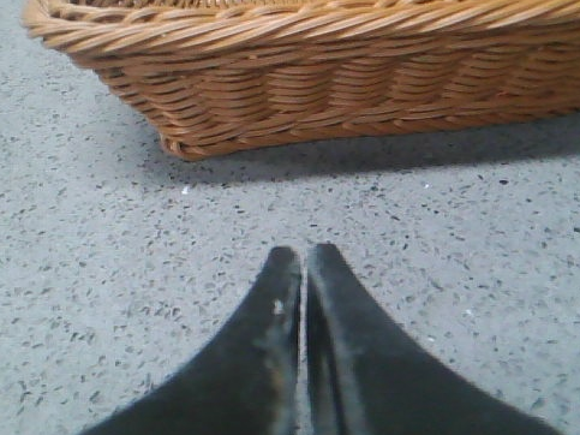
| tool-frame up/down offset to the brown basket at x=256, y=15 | Up: 4.7 cm |
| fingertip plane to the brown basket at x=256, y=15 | 8.1 cm |
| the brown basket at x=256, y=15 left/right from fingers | Left: 1.1 cm |
